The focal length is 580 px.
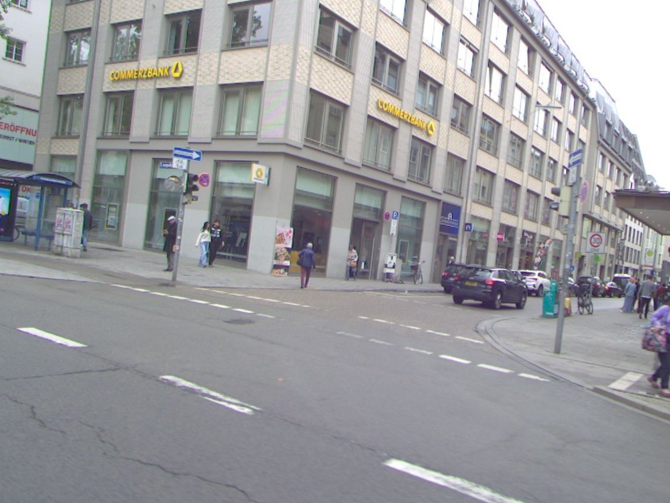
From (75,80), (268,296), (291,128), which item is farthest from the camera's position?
(75,80)

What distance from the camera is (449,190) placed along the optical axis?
34.7m

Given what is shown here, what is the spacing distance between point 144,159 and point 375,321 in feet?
65.7

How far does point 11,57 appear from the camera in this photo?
46000 millimetres

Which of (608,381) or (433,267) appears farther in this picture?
(433,267)

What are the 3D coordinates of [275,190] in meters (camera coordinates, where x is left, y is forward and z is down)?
(2.27, 23.81, -2.34)

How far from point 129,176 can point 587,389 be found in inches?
1028

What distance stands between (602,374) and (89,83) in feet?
98.7

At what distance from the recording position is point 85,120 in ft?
105

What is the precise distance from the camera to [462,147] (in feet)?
115

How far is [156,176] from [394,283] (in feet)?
40.4

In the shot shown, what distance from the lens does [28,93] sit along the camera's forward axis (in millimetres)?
42596

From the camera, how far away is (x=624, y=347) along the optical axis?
1230cm

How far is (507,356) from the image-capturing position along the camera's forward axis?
1027 cm

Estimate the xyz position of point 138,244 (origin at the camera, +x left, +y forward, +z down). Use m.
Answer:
(9.08, 29.06, -0.30)

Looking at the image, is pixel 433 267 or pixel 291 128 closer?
pixel 291 128

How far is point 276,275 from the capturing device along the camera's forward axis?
23747 mm

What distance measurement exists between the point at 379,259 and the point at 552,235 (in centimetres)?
2674

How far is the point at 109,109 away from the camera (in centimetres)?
3173

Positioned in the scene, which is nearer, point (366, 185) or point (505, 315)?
point (505, 315)

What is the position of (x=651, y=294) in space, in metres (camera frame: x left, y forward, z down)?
(-13.25, 23.00, 1.74)

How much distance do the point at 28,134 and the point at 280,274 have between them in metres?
27.7

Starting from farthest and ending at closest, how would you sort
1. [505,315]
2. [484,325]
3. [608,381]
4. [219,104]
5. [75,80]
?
1. [75,80]
2. [219,104]
3. [505,315]
4. [484,325]
5. [608,381]
